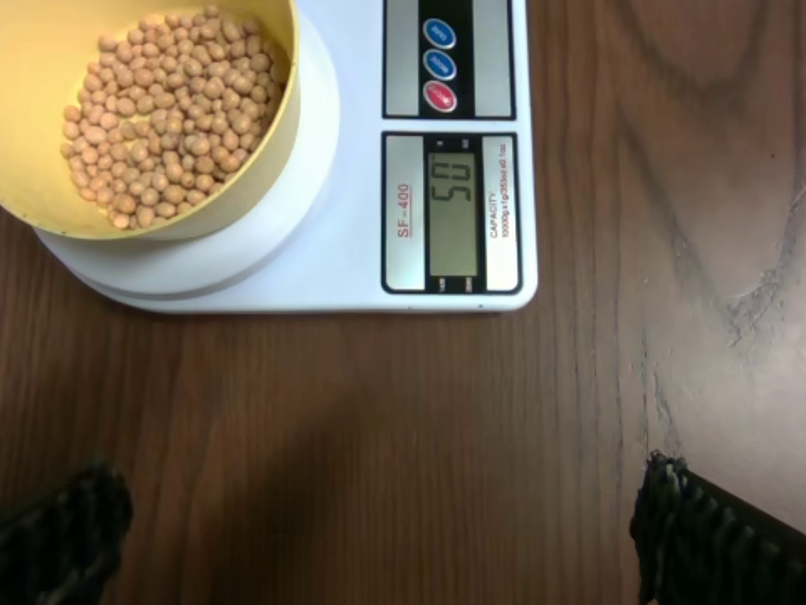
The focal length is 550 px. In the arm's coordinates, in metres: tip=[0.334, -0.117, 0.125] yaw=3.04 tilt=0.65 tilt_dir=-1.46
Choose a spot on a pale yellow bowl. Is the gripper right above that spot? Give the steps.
Pale yellow bowl: pixel (24, 51)
Going straight down, the gripper lands at: (430, 444)
Error right in the picture ≈ -0.142 m
Error up in the picture ≈ 0.138 m
Picture right, in the arm's axes = (cos(yaw), sin(yaw)) = (cos(3.04), sin(3.04)) = (-0.995, 0.101)
Picture up, in the arm's axes = (-sin(yaw), cos(yaw)) = (-0.101, -0.995)
Move = error right × picture right + error up × picture up = -0.142 × (-0.995, 0.101) + 0.138 × (-0.101, -0.995) = (0.127, -0.152) m
Target = tip + move = (0.334, -0.117) + (0.127, -0.152) = (0.461, -0.269) m
Distance to move = √(0.127² + (-0.152)²) = 0.198 m
Lined up (within 0.02 m)? 0.198 ≥ 0.02, so no
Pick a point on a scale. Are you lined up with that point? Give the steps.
Scale: pixel (387, 227)
Going straight down, the gripper lands at: (430, 444)
Error right in the picture ≈ -0.016 m
Error up in the picture ≈ 0.084 m
Picture right, in the arm's axes = (cos(yaw), sin(yaw)) = (cos(3.04), sin(3.04)) = (-0.995, 0.101)
Picture up, in the arm's axes = (-sin(yaw), cos(yaw)) = (-0.101, -0.995)
Move = error right × picture right + error up × picture up = -0.016 × (-0.995, 0.101) + 0.084 × (-0.101, -0.995) = (0.007, -0.085) m
Target = tip + move = (0.334, -0.117) + (0.007, -0.085) = (0.341, -0.202) m
Distance to move = √(0.007² + (-0.085)²) = 0.085 m
Lined up (within 0.02 m)? 0.085 ≥ 0.02, so no
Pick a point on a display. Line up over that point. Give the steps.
Display: pixel (454, 234)
Going straight down, the gripper lands at: (430, 444)
Error right in the picture ≈ 0.010 m
Error up in the picture ≈ 0.081 m
Picture right, in the arm's axes = (cos(yaw), sin(yaw)) = (cos(3.04), sin(3.04)) = (-0.995, 0.101)
Picture up, in the arm's axes = (-sin(yaw), cos(yaw)) = (-0.101, -0.995)
Move = error right × picture right + error up × picture up = 0.010 × (-0.995, 0.101) + 0.081 × (-0.101, -0.995) = (-0.018, -0.080) m
Target = tip + move = (0.334, -0.117) + (-0.018, -0.080) = (0.316, -0.197) m
Distance to move = √((-0.018)² + (-0.080)²) = 0.082 m
Lined up before the move (within 0.02 m)? 0.082 ≥ 0.02, so no
